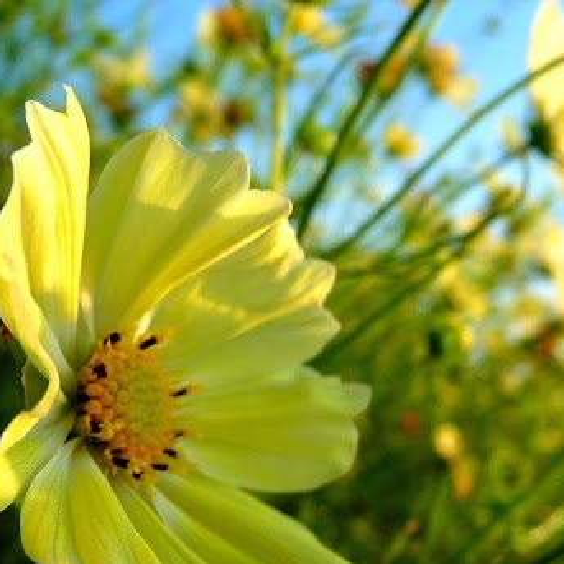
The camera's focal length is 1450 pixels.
The flower petal @ <43, 235> and the yellow flower disc @ <129, 406>: distance? Tell me briefly.
Close to 0.025 m.
The green stem @ <457, 138> and pixel <181, 239>: distance? Tell me briefly.
Close to 0.072 m.
The yellow cosmos flower @ <166, 395> and pixel <275, 254>: distance? Tell me briefly.
Close to 0.022 m.
Pixel <73, 387> and pixel <83, 449>: distance? Tell me briefly.
Close to 0.007 m.
